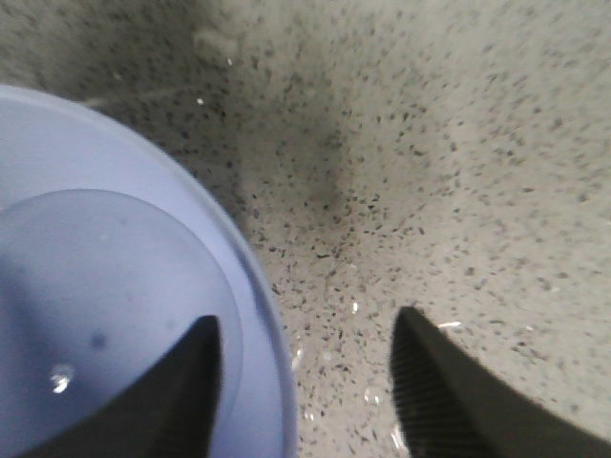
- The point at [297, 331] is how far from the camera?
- 17.2 cm
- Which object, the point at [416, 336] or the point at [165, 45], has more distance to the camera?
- the point at [165, 45]
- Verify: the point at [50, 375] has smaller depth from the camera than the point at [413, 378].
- no
